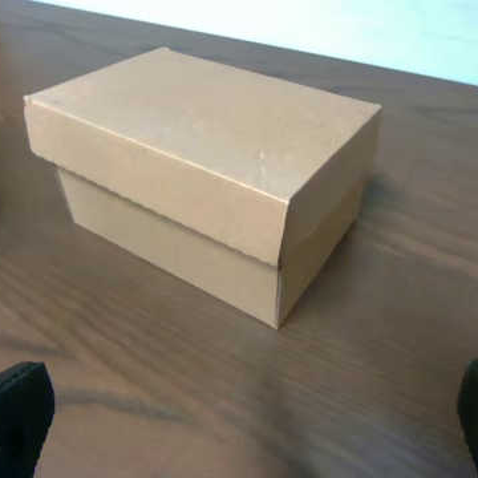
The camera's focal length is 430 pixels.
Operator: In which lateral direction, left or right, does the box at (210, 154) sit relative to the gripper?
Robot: Left!
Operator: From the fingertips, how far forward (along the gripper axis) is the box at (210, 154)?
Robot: Around 154mm forward.
